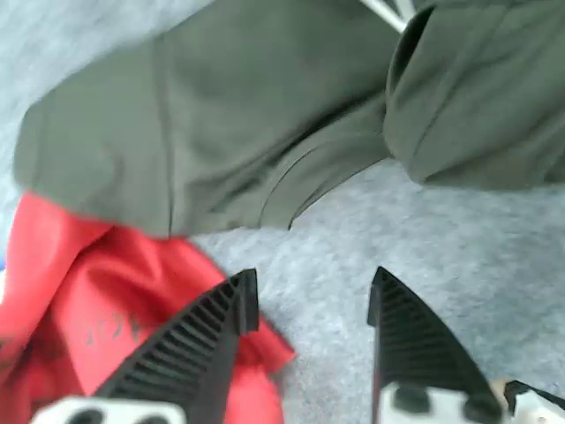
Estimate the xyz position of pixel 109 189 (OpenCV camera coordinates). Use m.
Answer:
(-0.100, -0.014, 0.234)

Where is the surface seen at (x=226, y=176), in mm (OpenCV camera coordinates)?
(-31, -21, 224)

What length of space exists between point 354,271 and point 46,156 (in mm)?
192

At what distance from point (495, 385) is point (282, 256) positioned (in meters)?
0.145

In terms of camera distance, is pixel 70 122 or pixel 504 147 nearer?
pixel 504 147

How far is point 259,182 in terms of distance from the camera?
0.223m

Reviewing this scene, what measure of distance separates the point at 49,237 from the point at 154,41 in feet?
0.387

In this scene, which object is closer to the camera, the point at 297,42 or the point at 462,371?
the point at 462,371

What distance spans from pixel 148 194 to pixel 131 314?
0.228 feet

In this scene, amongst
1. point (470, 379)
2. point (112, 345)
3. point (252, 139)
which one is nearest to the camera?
point (470, 379)

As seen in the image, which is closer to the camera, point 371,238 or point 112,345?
point 112,345

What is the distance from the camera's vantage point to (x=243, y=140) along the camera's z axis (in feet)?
0.718

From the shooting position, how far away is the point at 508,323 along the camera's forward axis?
22.4cm

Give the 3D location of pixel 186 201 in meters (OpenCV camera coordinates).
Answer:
(-0.055, -0.006, 0.231)

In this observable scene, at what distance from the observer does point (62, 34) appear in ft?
0.719

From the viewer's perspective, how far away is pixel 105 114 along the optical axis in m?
0.225

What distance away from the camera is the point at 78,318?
20.1 cm

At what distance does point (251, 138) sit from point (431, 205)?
10.4 cm

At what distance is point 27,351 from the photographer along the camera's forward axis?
0.700 ft

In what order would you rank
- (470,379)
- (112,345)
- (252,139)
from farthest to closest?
1. (252,139)
2. (112,345)
3. (470,379)

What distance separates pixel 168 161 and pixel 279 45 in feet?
0.286

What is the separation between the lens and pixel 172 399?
0.079 m

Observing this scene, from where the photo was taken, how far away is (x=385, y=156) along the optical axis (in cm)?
21.2
